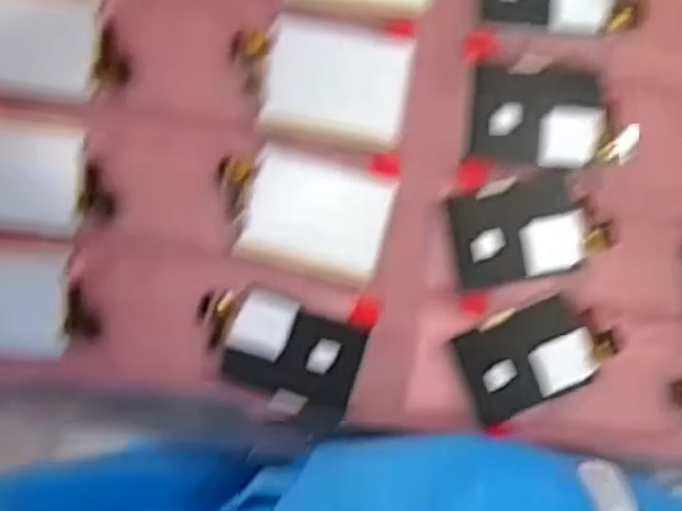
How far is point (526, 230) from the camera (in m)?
0.264
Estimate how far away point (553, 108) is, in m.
0.261
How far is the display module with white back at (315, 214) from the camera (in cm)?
26.2
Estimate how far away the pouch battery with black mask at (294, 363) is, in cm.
26.2
